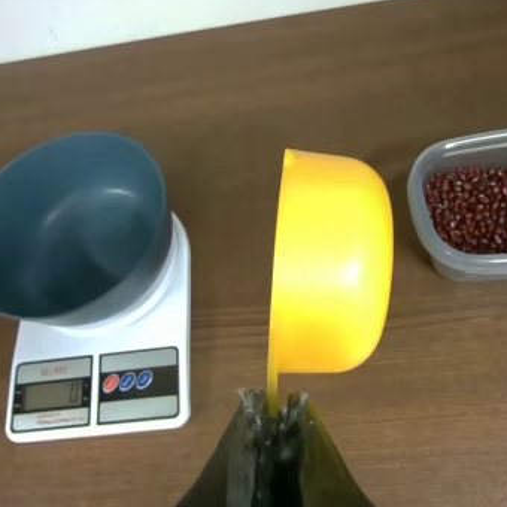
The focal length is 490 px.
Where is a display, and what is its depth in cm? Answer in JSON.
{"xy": [58, 394], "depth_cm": 39.5}
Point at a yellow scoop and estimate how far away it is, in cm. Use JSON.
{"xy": [337, 290], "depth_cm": 9.6}
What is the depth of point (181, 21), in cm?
61.6
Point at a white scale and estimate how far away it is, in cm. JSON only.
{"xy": [102, 372], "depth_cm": 39.8}
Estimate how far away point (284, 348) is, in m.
0.100
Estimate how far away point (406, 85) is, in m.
0.535
